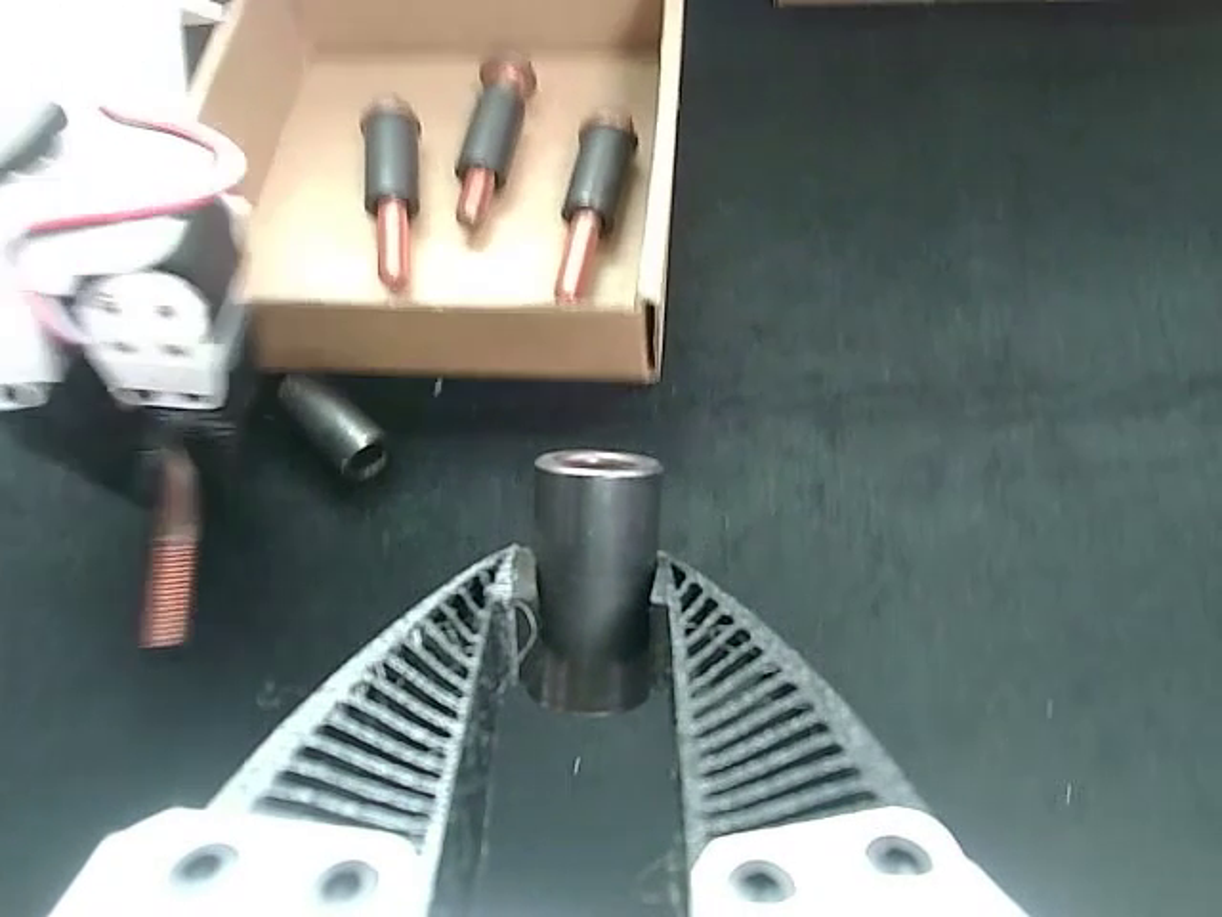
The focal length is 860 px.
How far away does the dark sleeve seen at <596, 518> sit from the point where this was shot? Round it.
=> 5 in
what is distance between the loose sleeve seen at <346, 436> and the dark sleeve seen at <596, 518>
Round it.
=> 6 in
What's the range from the camera to the loose sleeve seen at <346, 436>? Round it.
=> 10 in
